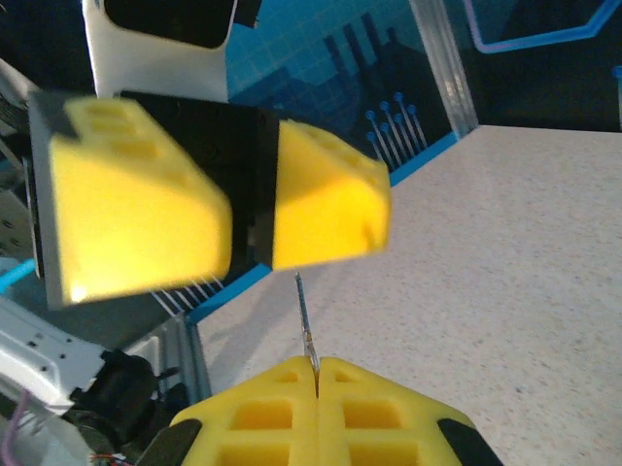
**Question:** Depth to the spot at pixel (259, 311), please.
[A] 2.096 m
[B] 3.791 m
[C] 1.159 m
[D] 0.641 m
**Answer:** [D] 0.641 m

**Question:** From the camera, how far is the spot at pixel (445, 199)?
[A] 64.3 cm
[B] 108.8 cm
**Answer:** [A] 64.3 cm

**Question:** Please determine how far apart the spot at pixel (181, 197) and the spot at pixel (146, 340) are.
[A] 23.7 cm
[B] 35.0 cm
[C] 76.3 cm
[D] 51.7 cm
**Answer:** [C] 76.3 cm

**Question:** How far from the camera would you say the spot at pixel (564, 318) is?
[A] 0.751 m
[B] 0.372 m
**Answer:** [B] 0.372 m

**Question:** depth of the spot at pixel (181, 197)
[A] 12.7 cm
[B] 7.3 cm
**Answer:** [B] 7.3 cm

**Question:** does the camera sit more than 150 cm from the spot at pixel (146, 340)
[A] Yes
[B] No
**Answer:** [B] No

